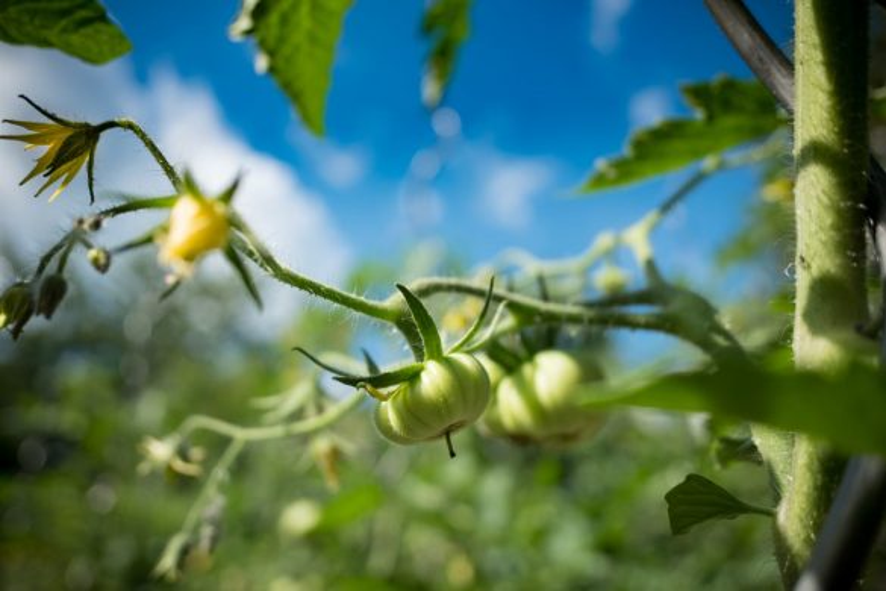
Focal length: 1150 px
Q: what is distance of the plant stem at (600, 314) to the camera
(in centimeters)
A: In this image, the depth of the plant stem at (600, 314) is roughly 26.5 centimeters.
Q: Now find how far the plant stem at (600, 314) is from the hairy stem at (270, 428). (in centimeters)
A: The distance of the hairy stem at (270, 428) from the plant stem at (600, 314) is about 11.8 centimeters.
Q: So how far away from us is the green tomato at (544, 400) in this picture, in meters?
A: From the lens, the green tomato at (544, 400) is about 0.285 meters away.
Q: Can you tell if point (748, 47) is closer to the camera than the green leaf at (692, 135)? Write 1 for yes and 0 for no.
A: 1
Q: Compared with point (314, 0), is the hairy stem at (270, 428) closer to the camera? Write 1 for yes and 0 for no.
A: 0
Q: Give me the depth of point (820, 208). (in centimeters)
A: From the lens, point (820, 208) is about 20.1 centimeters away.
